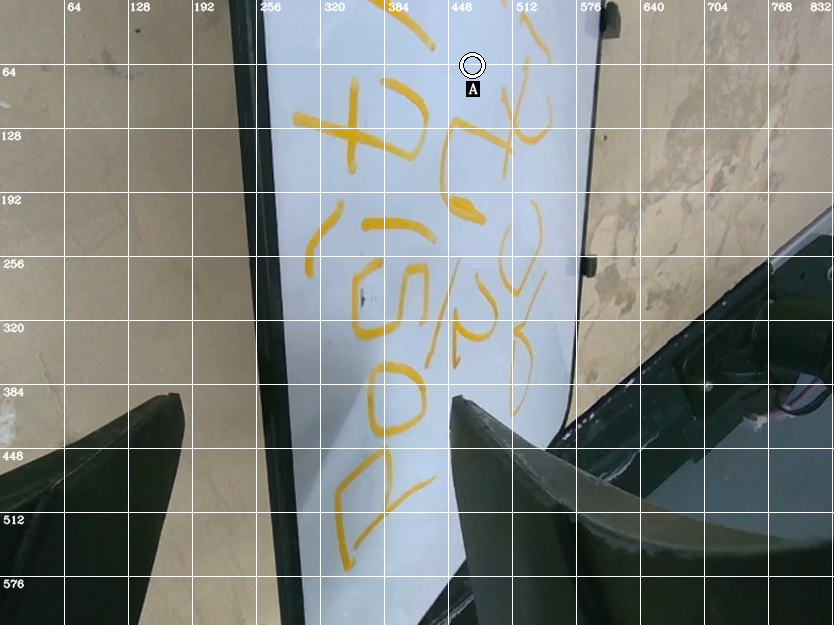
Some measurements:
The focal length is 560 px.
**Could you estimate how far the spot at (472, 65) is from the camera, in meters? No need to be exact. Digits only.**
0.20

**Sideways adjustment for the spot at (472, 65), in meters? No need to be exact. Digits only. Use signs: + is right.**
0.05

